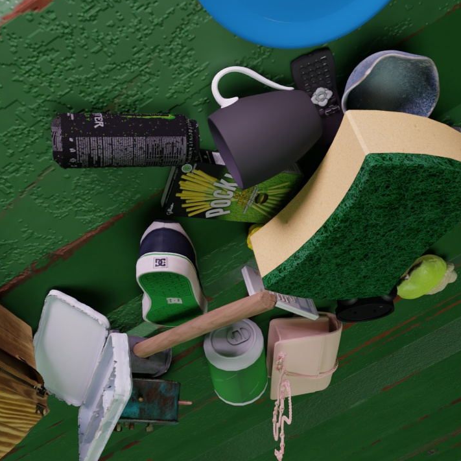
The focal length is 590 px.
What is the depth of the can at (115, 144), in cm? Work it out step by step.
Edge pixels: (51, 140), (199, 140)
True span: about 14.5 cm
Apparent span = 199 - 51 = 148 px
Depth = focal length * true span / apparent span = 590 * 14.5 / 148 = 57.8 cm
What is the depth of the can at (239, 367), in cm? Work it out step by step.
Edge pixels: (242, 319), (242, 406)
True span: about 13.2 cm
Apparent span = 406 - 319 = 87 px
Depth = focal length * true span / apparent span = 590 * 13.2 / 87 = 89.5 cm
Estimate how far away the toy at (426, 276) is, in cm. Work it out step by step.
Edge pixels: (401, 298), (449, 263)
True span: about 9.4 cm
Apparent span = sqrt((449 - 401)^2 + (298 - 263)^2) = 59 px
Depth = focal length * true span / apparent span = 590 * 9.4 / 59 = 94.0 cm
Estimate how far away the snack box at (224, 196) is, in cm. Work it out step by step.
Edge pixels: (167, 181), (292, 191)
True span: about 14.6 cm
Apparent span = sqrt((292 - 167)^2 + (191 - 181)^2) = 125 px
Depth = focal length * true span / apparent span = 590 * 14.6 / 125 = 68.9 cm
